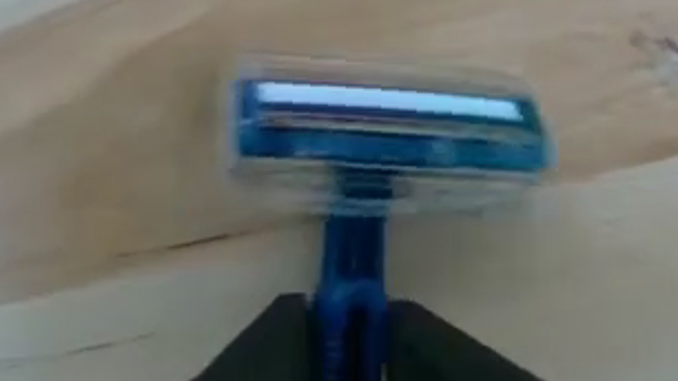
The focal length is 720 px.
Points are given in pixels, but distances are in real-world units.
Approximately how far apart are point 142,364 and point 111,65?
48 millimetres

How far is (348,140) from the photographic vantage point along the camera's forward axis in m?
0.09

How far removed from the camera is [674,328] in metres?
0.12

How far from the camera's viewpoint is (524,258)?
0.370 feet

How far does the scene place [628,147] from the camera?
10.9 cm

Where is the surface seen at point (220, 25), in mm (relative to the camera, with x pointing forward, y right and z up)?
(104, -17, 24)

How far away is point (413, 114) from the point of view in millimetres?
95

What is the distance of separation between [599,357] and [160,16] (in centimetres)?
8.6

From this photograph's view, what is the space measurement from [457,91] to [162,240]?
0.163 feet

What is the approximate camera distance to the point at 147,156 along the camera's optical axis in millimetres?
108

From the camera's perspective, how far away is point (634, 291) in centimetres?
11.5

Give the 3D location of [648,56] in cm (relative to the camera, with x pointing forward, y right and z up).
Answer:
(10.6, 4.4, 1.9)

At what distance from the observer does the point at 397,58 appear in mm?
105

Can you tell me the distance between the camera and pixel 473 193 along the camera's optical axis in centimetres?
10.4

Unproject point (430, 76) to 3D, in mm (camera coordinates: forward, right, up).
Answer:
(106, 13, 17)

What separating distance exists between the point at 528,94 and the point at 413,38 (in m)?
0.02

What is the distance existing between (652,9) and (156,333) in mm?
89

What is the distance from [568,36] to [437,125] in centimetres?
2.6
